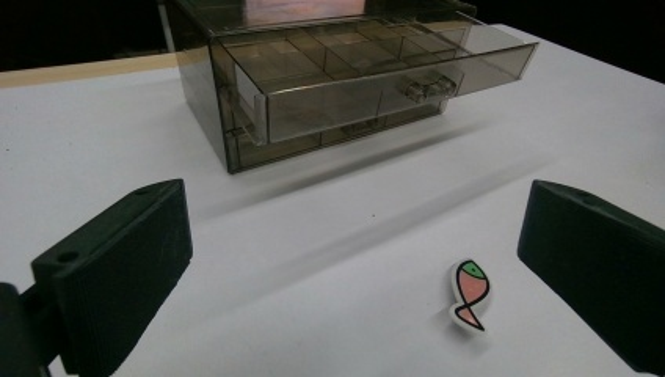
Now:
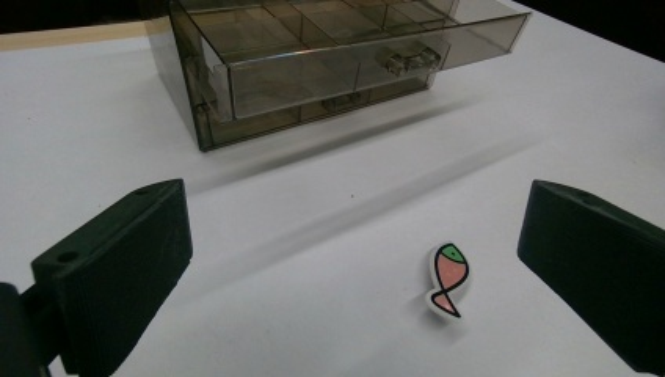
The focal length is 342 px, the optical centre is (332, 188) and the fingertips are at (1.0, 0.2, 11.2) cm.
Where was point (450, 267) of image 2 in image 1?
[471, 283]
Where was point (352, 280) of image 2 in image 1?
[376, 295]
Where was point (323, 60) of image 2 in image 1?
[346, 88]
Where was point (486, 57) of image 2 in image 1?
[497, 84]
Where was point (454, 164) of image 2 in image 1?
[469, 184]
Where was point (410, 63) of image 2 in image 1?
[428, 91]
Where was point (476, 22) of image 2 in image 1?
[488, 52]
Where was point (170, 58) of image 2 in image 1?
[202, 88]
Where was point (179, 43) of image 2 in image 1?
[215, 73]
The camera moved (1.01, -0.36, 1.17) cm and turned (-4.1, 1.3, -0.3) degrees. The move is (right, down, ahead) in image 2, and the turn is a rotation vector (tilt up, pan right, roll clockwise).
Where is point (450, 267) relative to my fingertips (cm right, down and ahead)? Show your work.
Match in image 1: (471, 283)
Lens distortion: small
With the camera's turn undone = (471, 283) rotated by (4.1, -1.3, 0.3) degrees = (459, 257)
Parallax in y = 257 - 267 = -10 px
Pixels from centre = 257 - 188 = 69 px
Depth = (focal length * move down - pixels from centre * move ahead) / parallax = (342 * (-0.36) - 69 * 1.17) / (-10) = (-123.12 - 80.73) / (-10) = -203.85 / (-10) = 20.4 cm
Right of the camera = (x - centre x) * depth / focal length = (450 - 332) * 20.4 / 342 = 7.0 cm
Down from the camera = (y - centre y) * depth / focal length = (267 - 188) * 20.4 / 342 = 4.7 cm
Offset = (right, down, depth) - fingertips = (7.0, 4.7, 20.4) - (1.0, 0.2, 11.2) = (6.0, 4.5, 9.2) cm
If I closed now, would that point be between the fingertips? no
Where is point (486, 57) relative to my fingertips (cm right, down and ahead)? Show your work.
Match in image 1: (497, 84)
Lens distortion: small
With the camera's turn undone = (497, 84) rotated by (4.1, -1.3, 0.3) degrees = (492, 59)
Parallax in x = 492 - 486 = 6 px, too small to triangulate
Depth by eye ~ 25.0 cm
Right of the camera ~ 11.4 cm
Down from the camera ~ -9.7 cm
Offset = (right, down, depth) - fingertips = (11.4, -9.7, 25.0) - (1.0, 0.2, 11.2) = (10.4, -9.9, 13.8) cm
If I closed now, would that point be between the fingertips? no
